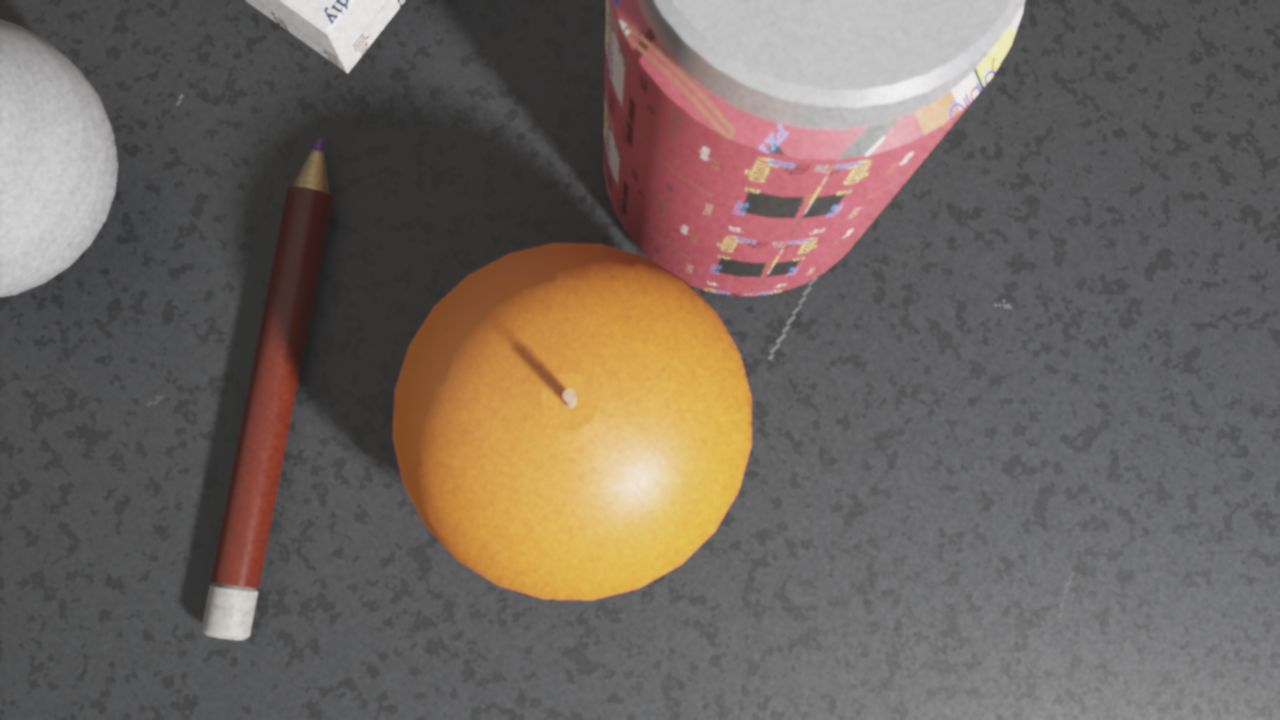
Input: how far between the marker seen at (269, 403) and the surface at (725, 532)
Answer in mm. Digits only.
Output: 118
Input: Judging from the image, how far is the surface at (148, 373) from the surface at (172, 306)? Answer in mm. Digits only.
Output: 18
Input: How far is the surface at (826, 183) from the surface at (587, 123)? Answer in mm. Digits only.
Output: 128
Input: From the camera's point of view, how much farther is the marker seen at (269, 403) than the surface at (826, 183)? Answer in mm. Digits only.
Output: 90
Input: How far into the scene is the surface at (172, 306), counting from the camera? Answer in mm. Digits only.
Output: 342
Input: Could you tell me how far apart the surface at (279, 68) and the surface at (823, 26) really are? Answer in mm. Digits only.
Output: 193
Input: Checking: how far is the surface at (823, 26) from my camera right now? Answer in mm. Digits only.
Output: 206
